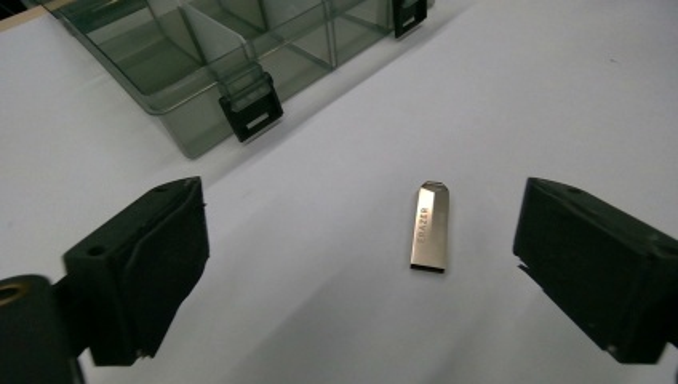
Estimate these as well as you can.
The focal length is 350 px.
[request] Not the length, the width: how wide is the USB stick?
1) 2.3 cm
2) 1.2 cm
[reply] 2
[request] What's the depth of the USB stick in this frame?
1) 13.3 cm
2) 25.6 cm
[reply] 1
